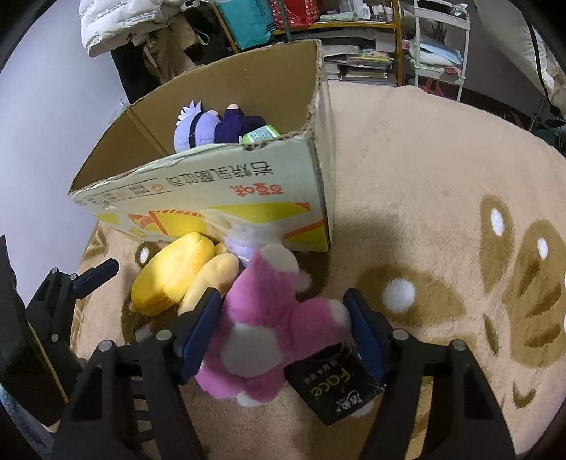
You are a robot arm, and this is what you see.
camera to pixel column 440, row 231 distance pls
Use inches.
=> 5.8 inches
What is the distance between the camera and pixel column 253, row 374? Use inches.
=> 4.1 inches
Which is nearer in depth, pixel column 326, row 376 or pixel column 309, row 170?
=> pixel column 309, row 170
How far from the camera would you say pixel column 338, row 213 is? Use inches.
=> 7.1 inches
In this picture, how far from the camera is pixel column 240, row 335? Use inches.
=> 4.0 inches
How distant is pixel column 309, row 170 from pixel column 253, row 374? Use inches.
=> 4.3 inches
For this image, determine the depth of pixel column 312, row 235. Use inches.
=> 5.6 inches
